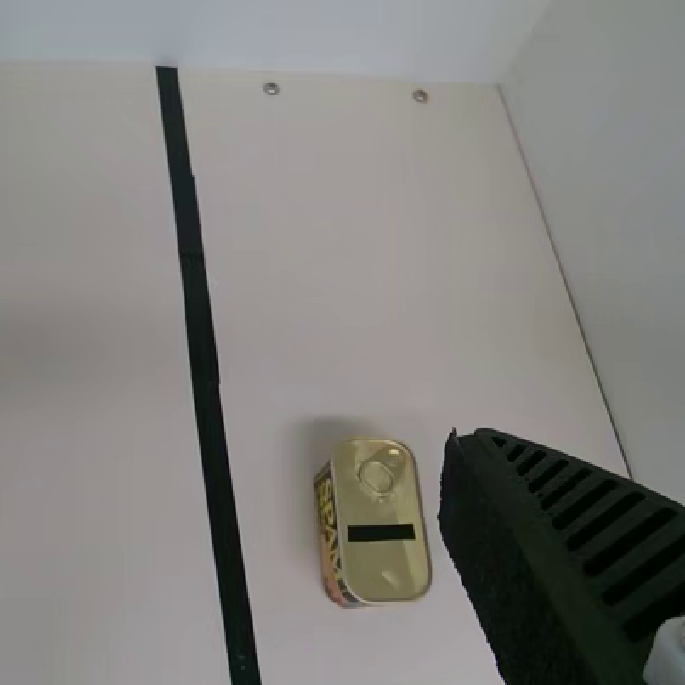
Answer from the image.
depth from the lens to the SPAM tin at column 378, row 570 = 0.390 meters
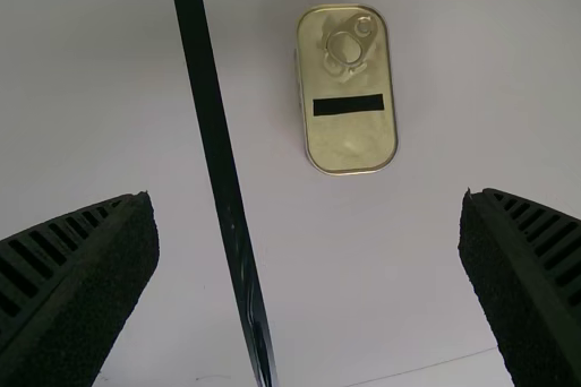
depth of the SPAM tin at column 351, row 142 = 0.267 meters
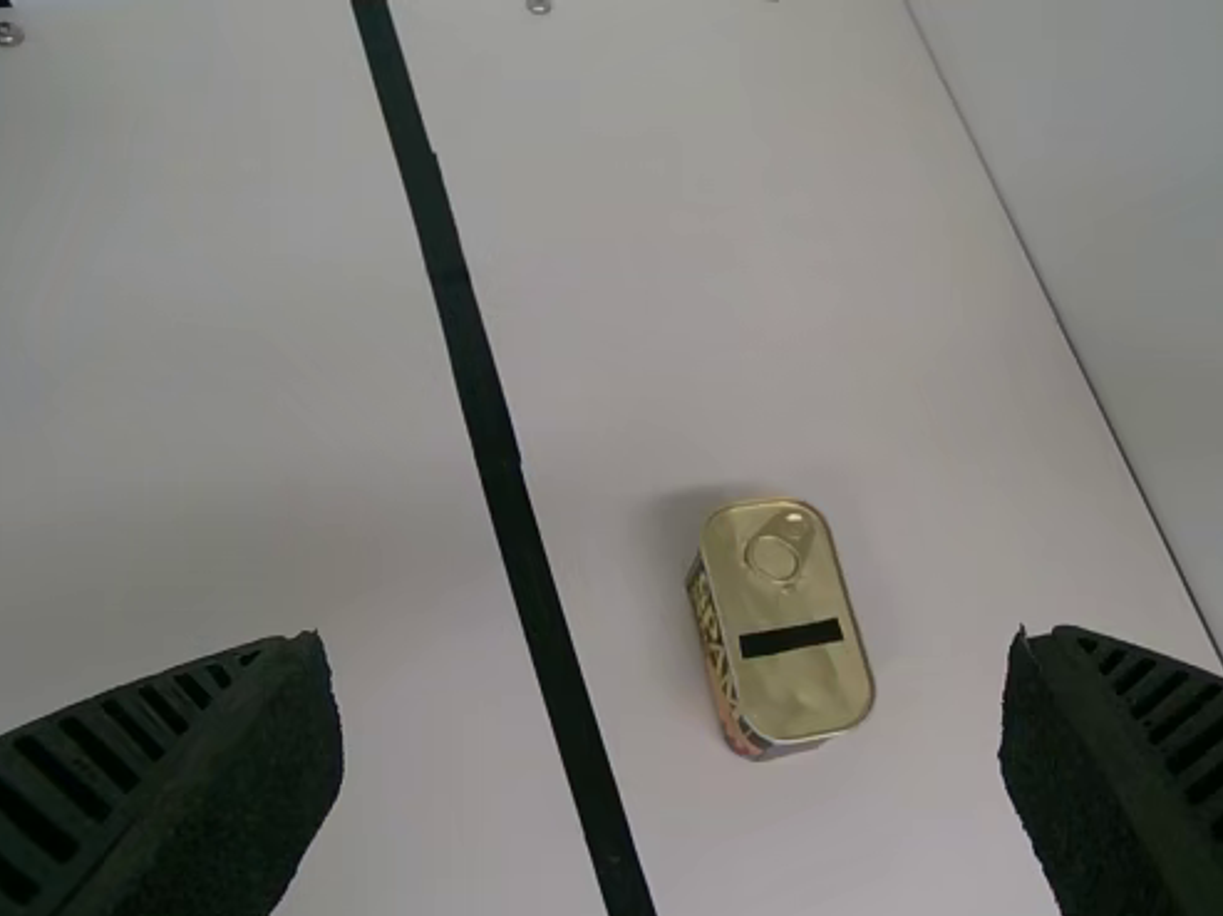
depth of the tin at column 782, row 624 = 0.388 meters
